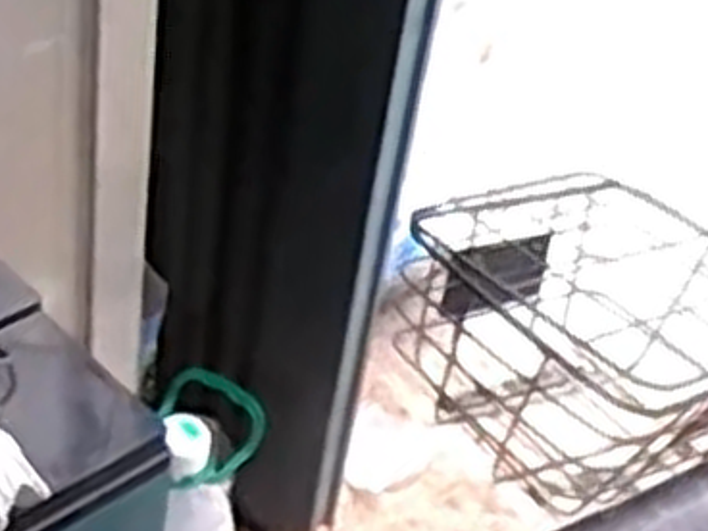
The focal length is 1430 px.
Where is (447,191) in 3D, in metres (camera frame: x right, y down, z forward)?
(0.090, -0.072, 1.430)

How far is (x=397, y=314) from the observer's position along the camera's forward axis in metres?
1.454

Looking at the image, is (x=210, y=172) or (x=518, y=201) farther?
(x=518, y=201)

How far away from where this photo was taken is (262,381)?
1093 millimetres

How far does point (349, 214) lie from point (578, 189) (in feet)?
1.846

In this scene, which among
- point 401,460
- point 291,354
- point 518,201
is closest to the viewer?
point 291,354

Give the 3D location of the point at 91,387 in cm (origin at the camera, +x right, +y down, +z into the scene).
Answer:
(-12.4, 5.8, 66.5)

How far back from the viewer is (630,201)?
154.0 cm

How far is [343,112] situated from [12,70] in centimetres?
32.1

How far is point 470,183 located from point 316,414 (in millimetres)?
423

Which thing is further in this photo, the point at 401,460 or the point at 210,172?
the point at 401,460

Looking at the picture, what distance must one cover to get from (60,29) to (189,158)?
39.5 centimetres

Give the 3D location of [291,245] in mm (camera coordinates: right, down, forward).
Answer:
(-46, -14, 1044)

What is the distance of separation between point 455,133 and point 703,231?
30.9 cm

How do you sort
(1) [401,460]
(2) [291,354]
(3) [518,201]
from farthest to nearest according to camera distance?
(3) [518,201]
(1) [401,460]
(2) [291,354]

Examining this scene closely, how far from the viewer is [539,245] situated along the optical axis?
4.918 ft

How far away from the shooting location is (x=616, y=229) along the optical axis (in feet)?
5.058

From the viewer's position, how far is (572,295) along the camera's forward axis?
152.8cm

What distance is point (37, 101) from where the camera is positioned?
0.732 meters

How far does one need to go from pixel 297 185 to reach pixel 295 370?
149 millimetres

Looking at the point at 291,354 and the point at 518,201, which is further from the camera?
the point at 518,201

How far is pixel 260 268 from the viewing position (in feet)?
3.488

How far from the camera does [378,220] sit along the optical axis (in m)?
1.004
